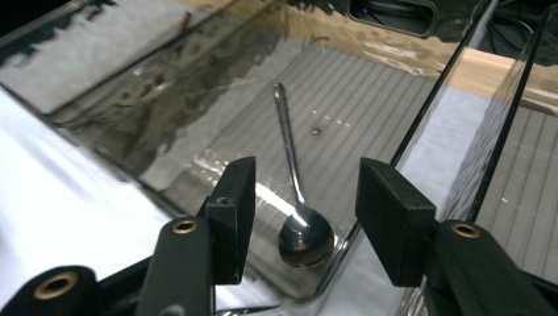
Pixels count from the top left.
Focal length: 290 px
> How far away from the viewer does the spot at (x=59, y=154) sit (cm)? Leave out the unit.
27.3
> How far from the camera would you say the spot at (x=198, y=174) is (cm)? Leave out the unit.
23.9
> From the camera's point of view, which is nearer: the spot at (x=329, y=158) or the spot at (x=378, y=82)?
spot at (x=329, y=158)
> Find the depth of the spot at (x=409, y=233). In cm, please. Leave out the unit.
6.9
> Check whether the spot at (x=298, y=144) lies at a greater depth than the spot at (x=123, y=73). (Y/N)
N
